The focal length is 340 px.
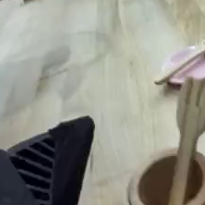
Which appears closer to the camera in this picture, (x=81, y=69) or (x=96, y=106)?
(x=96, y=106)

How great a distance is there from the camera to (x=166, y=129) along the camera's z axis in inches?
13.27

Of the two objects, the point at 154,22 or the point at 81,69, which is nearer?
the point at 81,69

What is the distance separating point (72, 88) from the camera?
0.473 meters

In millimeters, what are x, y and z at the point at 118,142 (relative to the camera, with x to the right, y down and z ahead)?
(17, 41, 352)

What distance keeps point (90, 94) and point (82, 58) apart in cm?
10.6

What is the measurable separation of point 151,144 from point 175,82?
0.089 meters

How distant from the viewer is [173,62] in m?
0.418

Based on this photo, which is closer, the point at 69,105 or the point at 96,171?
the point at 96,171

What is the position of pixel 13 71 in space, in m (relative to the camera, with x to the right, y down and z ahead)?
(-0.142, -0.052, 0.591)

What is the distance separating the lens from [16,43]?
2.268 feet

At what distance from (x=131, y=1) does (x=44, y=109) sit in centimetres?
30.9

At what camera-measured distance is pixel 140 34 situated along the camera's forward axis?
0.524 meters

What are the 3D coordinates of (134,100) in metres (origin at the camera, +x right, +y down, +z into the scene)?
(0.037, -0.002, 0.396)

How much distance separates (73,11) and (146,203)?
57.0cm

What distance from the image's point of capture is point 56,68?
1.773ft

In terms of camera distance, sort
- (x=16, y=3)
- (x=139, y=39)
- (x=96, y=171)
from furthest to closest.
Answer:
1. (x=16, y=3)
2. (x=139, y=39)
3. (x=96, y=171)

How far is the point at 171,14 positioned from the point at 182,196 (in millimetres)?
394

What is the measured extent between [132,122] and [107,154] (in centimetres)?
4.6

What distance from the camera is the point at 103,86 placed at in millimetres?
449

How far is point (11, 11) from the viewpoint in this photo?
89.0 centimetres

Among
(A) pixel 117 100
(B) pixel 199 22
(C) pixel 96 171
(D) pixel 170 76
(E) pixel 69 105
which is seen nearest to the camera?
(C) pixel 96 171

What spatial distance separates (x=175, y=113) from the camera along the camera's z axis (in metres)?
0.350
